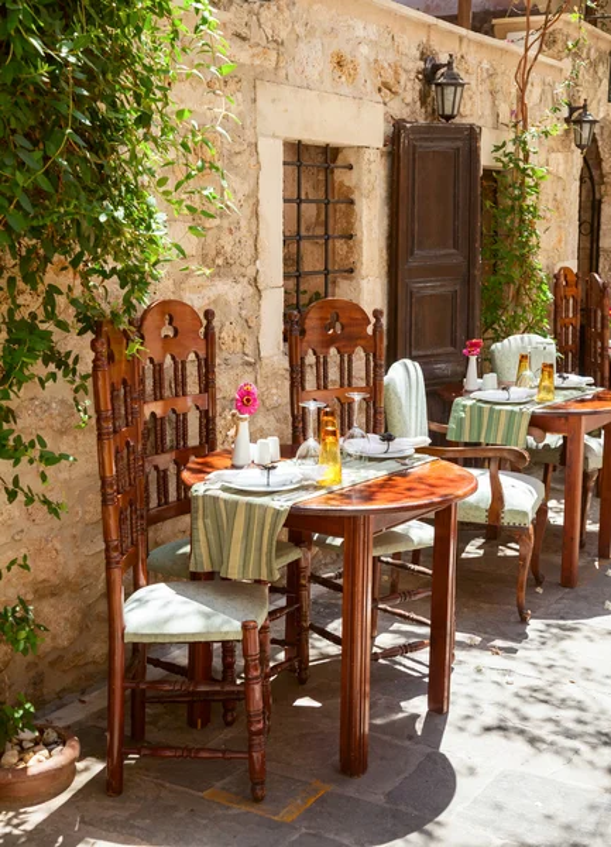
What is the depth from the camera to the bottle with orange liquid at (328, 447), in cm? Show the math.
Edge pixels: (330, 408), (330, 486)
Actual size parallel to the image plane: about 24.1 cm
Apparent size = 486 - 408 = 78 px
Focal length: about 1130 px
Depth = focal length * actual size / apparent size = 1130 * 24.1 / 78 = 349.1 cm
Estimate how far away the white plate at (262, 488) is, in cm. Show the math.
Edge pixels: (220, 487), (304, 486)
Actual size parallel to the image plane: about 25.0 cm
Apparent size = sqrt((304 - 220)^2 + (487 - 486)^2) = 84 px
Depth = focal length * actual size / apparent size = 1130 * 25.0 / 84 = 336.3 cm
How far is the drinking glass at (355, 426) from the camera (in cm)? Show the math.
Edge pixels: (355, 391), (350, 455)
Actual size parallel to the image plane: about 21.6 cm
Apparent size = sqrt((355 - 350)^2 + (455 - 391)^2) = 64 px
Depth = focal length * actual size / apparent size = 1130 * 21.6 / 64 = 381.4 cm
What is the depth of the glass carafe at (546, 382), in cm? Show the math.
Edge pixels: (549, 362), (544, 403)
Actual size parallel to the image plane: about 18.8 cm
Apparent size = sqrt((549 - 544)^2 + (403 - 362)^2) = 41 px
Depth = focal length * actual size / apparent size = 1130 * 18.8 / 41 = 518.1 cm
